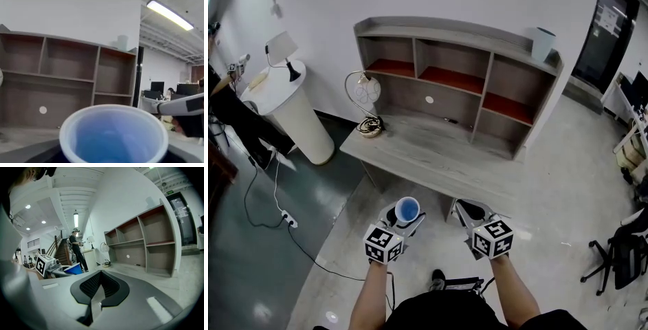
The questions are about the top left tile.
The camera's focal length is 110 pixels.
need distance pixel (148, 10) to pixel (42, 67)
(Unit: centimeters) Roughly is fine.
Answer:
247 cm
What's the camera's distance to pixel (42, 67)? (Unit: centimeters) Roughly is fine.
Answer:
55 cm
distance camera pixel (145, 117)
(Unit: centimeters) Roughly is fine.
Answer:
10 cm
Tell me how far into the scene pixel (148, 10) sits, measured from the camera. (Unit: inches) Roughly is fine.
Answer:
79 in
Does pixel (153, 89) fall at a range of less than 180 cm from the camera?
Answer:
nope
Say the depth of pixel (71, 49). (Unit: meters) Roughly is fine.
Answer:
0.69 m
